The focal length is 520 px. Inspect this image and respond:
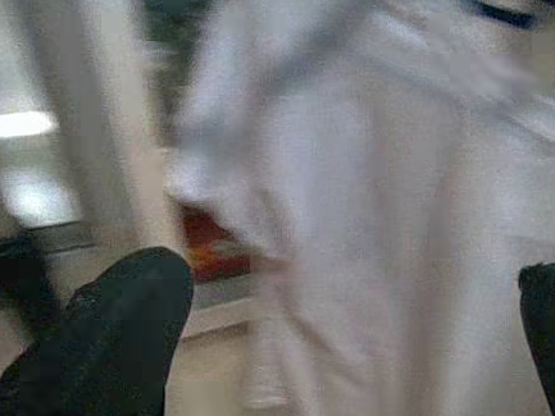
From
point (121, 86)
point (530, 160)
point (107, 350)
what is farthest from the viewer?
point (121, 86)

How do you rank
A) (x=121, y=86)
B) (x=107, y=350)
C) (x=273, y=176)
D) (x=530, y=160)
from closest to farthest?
(x=107, y=350), (x=530, y=160), (x=273, y=176), (x=121, y=86)

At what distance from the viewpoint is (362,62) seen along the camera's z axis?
34.3 cm

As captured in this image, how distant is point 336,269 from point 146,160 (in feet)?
1.59

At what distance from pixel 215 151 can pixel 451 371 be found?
25.6 cm

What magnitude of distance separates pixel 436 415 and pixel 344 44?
1.024 ft

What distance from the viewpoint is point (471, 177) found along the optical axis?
324mm

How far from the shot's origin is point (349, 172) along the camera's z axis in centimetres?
39.4

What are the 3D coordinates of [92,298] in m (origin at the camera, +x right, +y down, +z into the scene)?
(-0.027, 0.014, 0.079)

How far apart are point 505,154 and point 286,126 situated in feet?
0.53

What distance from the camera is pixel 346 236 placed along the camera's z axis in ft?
1.41

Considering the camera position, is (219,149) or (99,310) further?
(219,149)

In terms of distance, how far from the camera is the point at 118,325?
0.239ft

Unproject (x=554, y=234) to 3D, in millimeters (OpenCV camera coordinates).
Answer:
(173, 17, 312)

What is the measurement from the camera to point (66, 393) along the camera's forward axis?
0.06 m

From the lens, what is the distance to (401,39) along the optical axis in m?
0.32

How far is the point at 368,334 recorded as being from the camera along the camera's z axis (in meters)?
0.48

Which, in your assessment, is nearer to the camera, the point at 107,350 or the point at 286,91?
the point at 107,350

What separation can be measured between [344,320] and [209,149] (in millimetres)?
206

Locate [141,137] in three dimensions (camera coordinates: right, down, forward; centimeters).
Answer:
(-21.1, -10.9, 83.2)

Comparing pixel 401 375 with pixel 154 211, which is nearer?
pixel 401 375

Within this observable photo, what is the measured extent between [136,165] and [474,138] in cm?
63.9

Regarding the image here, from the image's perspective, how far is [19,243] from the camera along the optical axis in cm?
24.6
